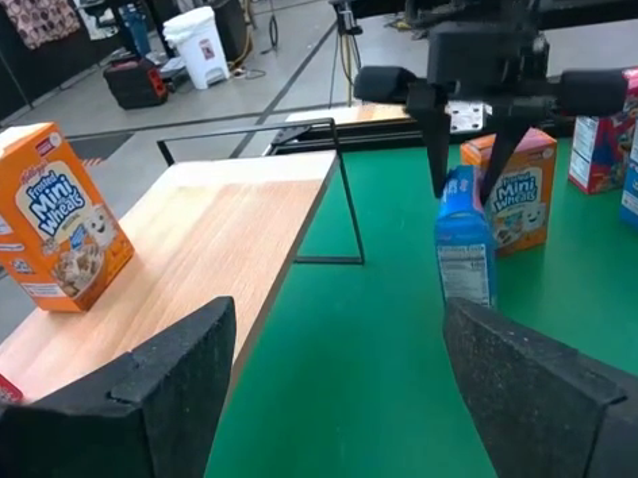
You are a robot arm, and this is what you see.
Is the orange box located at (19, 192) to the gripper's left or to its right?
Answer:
left
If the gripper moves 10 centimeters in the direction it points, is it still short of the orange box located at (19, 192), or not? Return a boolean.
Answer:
true
